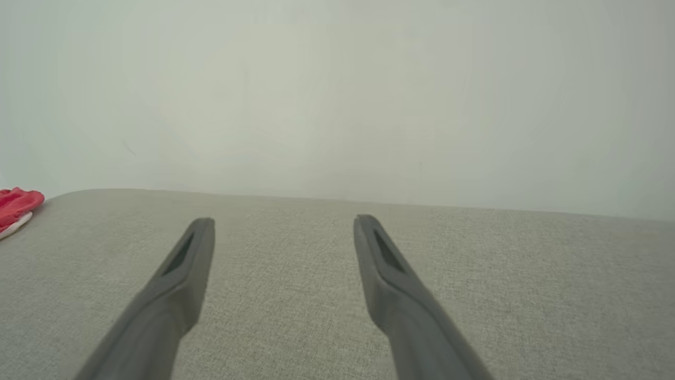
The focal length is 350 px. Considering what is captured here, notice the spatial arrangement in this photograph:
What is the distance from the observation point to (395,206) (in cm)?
37.5

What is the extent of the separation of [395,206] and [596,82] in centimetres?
26.7

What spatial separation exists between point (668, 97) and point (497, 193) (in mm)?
195

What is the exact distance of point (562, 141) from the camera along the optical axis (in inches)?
17.70

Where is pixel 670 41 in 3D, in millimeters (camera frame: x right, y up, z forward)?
(339, 152, 389)

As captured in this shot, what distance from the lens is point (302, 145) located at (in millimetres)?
553

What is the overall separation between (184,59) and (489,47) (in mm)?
447

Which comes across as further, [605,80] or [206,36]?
[206,36]

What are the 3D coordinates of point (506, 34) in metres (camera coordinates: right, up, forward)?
(0.190, 0.176, 0.429)

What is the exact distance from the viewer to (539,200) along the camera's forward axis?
1.573 feet

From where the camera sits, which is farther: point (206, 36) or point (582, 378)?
point (206, 36)

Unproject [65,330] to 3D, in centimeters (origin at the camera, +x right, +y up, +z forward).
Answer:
(-18.5, -9.5, 20.8)

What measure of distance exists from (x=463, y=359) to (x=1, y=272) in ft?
1.340

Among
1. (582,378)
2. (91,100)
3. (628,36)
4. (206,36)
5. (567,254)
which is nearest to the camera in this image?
(582,378)

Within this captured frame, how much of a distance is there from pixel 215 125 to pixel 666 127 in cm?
59.8

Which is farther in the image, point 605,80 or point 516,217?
point 605,80

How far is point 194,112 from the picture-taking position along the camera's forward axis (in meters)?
0.593

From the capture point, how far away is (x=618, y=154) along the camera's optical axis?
1.434 feet

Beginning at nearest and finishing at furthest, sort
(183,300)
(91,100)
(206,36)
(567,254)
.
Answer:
(183,300) → (567,254) → (206,36) → (91,100)

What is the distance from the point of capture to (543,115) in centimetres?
44.7

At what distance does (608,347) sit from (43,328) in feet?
1.128

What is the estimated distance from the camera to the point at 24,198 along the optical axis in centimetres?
43.3

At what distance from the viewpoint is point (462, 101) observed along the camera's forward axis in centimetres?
46.7
